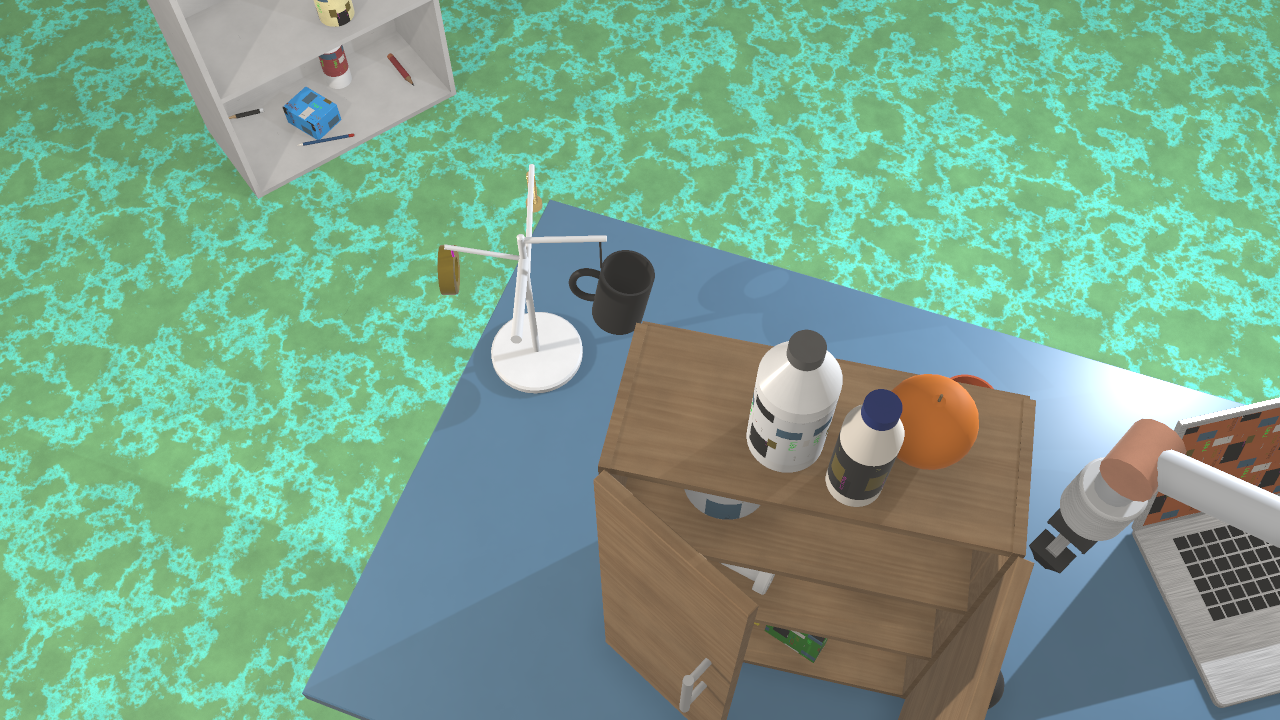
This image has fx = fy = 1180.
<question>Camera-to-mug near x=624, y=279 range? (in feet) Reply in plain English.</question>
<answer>5.1 ft or so.</answer>
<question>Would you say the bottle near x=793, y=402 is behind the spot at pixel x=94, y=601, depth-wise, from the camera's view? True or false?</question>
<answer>false</answer>
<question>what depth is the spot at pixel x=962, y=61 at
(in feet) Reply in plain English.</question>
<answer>9.3 ft from the camera.</answer>
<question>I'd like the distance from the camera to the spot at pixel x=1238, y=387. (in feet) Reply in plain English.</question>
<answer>7.9 ft, roughly.</answer>
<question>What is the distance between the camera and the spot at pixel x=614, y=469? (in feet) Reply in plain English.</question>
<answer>Close to 3.4 ft.</answer>
